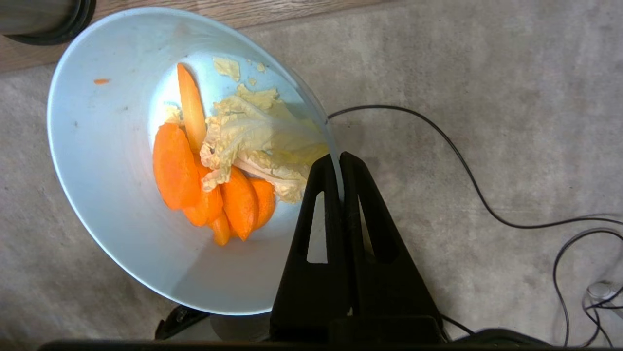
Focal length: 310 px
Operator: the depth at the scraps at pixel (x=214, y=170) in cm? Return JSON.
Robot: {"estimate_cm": 13.4}
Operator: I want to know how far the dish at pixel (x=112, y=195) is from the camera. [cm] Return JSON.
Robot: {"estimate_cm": 13.8}
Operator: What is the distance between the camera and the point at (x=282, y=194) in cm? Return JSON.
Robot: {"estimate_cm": 14.4}
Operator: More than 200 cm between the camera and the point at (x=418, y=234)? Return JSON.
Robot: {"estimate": false}
